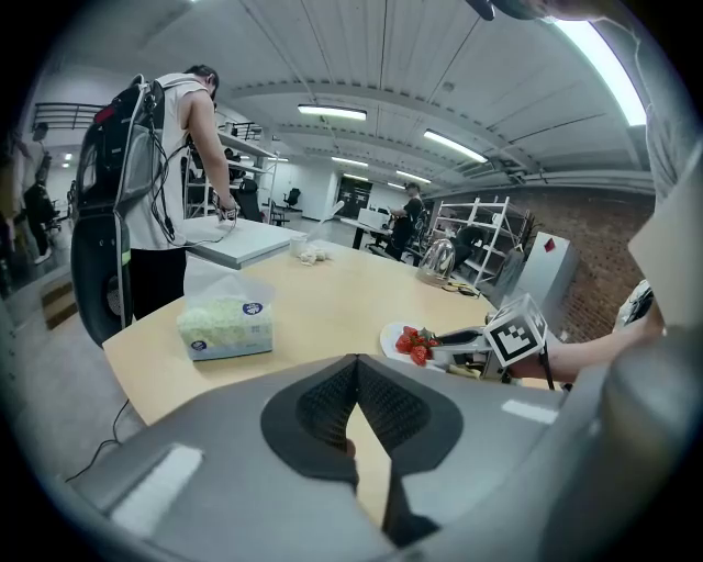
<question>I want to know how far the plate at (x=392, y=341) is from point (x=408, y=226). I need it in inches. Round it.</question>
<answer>78</answer>
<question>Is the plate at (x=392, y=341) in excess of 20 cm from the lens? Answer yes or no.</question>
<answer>yes</answer>
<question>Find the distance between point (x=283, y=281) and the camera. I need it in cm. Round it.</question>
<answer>44</answer>
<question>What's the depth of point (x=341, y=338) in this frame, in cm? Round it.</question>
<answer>30</answer>
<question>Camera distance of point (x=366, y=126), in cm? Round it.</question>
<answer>290</answer>
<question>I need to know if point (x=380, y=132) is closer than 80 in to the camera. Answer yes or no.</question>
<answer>no</answer>
